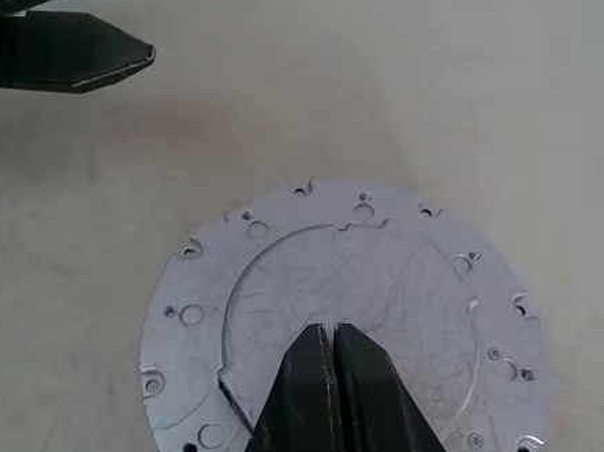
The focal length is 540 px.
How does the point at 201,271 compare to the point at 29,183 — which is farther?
the point at 29,183

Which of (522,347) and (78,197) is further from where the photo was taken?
(78,197)

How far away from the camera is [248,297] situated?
0.11 m

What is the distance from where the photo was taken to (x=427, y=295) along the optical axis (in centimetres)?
11.5

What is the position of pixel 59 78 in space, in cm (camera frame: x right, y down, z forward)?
(-7.9, -4.8, 17.4)

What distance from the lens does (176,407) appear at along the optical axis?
9.9 centimetres

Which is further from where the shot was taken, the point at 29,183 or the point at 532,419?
the point at 29,183

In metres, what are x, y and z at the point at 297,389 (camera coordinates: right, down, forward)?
(-0.001, 0.023, 0.073)

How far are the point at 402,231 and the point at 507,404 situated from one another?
0.04m

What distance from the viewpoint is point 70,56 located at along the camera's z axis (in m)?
0.17

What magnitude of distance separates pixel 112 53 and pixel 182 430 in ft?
0.43

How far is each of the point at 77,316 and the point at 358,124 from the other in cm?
13.0

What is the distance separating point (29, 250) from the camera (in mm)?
191

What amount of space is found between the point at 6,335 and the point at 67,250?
36mm

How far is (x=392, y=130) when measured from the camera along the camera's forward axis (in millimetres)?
219

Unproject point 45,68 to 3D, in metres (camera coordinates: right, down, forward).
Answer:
(-0.084, -0.052, 0.174)

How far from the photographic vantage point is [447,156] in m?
0.21

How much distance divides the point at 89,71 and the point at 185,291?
0.325ft

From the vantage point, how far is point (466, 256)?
0.399 feet

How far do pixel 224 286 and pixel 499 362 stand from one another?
58mm

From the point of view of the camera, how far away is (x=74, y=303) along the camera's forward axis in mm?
177
